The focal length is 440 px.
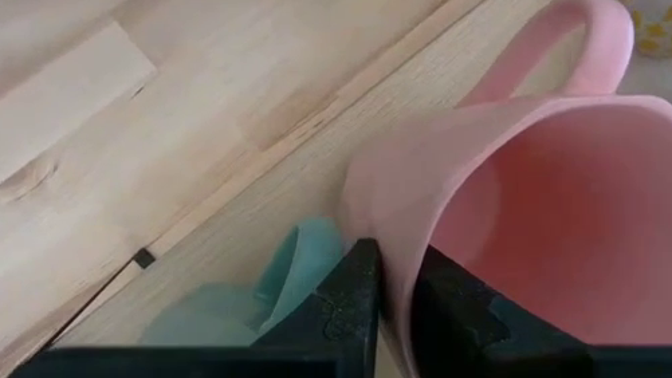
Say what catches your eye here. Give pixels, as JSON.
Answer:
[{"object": "green mug", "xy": [293, 287]}, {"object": "handle", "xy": [602, 48]}]

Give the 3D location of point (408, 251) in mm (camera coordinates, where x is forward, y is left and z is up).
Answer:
(88, -15, -12)

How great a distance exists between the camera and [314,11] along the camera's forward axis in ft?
1.10

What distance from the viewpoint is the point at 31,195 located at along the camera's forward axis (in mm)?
300

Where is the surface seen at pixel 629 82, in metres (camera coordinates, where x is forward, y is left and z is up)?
(0.234, -0.164, 0.060)

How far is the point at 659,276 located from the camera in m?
0.11

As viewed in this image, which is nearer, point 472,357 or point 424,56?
point 472,357

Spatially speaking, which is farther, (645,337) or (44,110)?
(44,110)

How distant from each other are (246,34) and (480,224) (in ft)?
0.79

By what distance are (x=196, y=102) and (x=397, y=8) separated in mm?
176

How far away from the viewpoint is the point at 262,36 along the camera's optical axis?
327 mm

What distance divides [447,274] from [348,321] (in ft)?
0.09

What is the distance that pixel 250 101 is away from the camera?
32.9 cm

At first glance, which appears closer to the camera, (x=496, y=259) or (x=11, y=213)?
(x=496, y=259)

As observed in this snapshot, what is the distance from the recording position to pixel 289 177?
19.3cm

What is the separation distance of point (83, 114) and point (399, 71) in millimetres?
226

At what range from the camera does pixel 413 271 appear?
86 mm

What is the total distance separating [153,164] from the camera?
1.039ft
